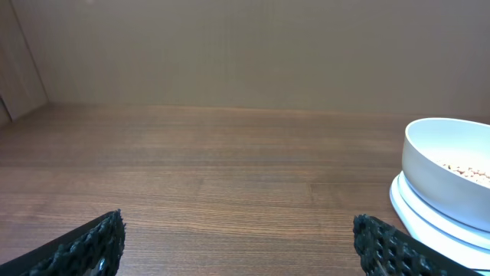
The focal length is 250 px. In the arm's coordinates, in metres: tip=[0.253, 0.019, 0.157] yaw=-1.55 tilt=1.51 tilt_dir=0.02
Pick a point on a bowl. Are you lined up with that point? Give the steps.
Bowl: at (449, 172)
Where the gripper would land if lowered vertically: below the image
Offset right in the image ≈ 0.199 m
Offset up in the image ≈ 0.125 m
Image right, in the arm's axes = (cos(yaw), sin(yaw)) = (cos(-1.55), sin(-1.55)) = (0.021, -1.000)
Image up, in the arm's axes = (-sin(yaw), cos(yaw)) = (1.000, 0.021)
Move = offset right * image right + offset up * image up = 0.199 * (0.021, -1.000) + 0.125 * (1.000, 0.021) = (0.129, -0.196) m
Goal = tip + move = (0.253, 0.019) + (0.129, -0.196) = (0.382, -0.177) m
Distance to move = sqrt(0.129^2 + (-0.196)^2) = 0.235 m
Lined up (within 0.02 m)? 0.235 >= 0.02, so no
